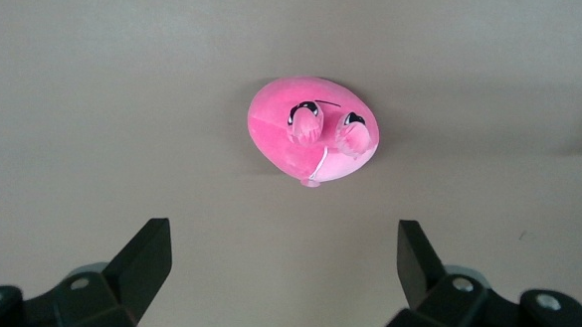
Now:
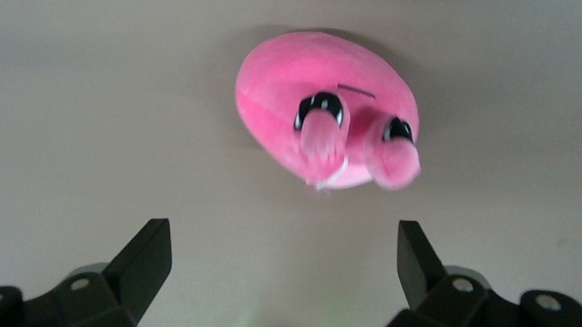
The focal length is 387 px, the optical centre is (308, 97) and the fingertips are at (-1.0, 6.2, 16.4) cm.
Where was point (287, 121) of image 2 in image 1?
[284, 128]
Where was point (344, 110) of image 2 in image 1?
[319, 111]
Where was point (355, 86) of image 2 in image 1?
[327, 100]
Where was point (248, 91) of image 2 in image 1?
[256, 115]
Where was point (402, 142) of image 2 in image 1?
[357, 124]
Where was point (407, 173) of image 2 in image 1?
[363, 142]
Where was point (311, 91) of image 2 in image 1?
[298, 103]
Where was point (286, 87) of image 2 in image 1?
[281, 105]
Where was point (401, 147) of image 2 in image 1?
[357, 125]
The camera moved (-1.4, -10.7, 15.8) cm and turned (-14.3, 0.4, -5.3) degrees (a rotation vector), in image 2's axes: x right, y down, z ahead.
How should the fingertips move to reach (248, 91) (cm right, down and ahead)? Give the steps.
In image 1: (256, 115)
Lens distortion: small
With the camera's turn undone = (256, 115) rotated by (14.3, -0.4, 5.3) degrees = (255, 12)
Disparity in y = 12 − 91 = -79 px
Pixels from centre = 12 − 97 = -85 px
Depth = (focal length × move down − pixels from centre × move ahead) / disparity = (387 × (-10.7) − (-85) × 15.8) / (-79) = (-4140.9 − (-1343)) / (-79) = -2797.9 / (-79) = 35.4 cm
Right of the camera = (x − centre x) × depth / focal length = (248 − 308) × 35.4 / 387 = -5.5 cm
Down from the camera = (y − centre y) × depth / focal length = (91 − 97) × 35.4 / 387 = -0.5 cm
Offset = (right, down, depth) − fingertips = (-5.5, -0.5, 35.4) − (-1.0, 6.2, 16.4) = (-4.5, -6.7, 19.0) cm
Between the fingers? no
